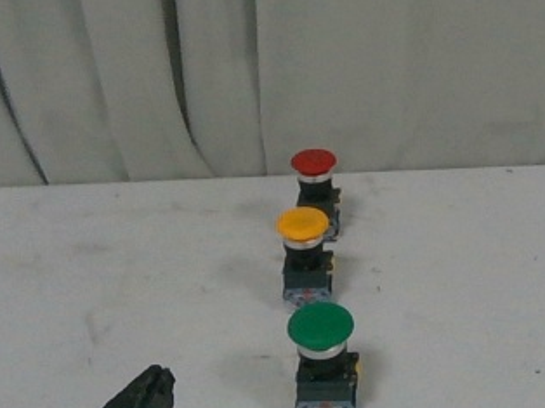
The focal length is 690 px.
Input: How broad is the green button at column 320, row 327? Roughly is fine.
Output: 0.04 meters
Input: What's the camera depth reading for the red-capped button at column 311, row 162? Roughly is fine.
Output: 0.57 meters
